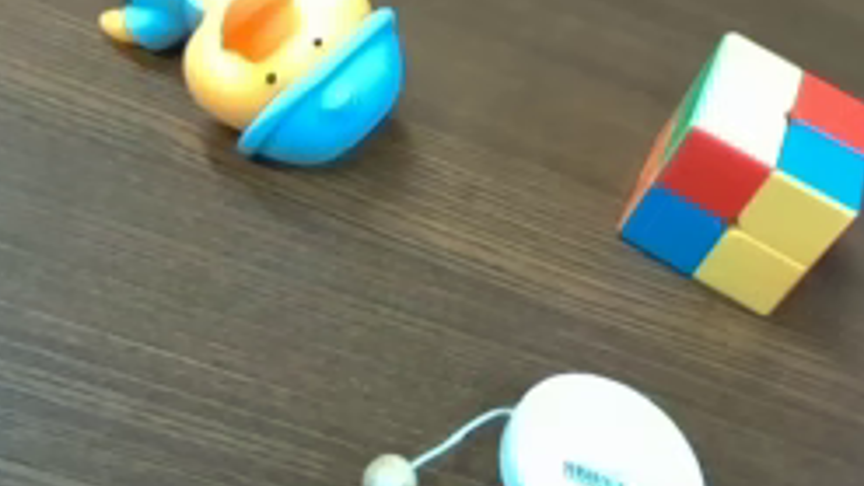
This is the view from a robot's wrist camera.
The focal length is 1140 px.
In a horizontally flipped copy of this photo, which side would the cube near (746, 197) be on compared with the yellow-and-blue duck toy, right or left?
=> left
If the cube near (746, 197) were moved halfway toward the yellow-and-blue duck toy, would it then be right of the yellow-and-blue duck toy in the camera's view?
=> yes
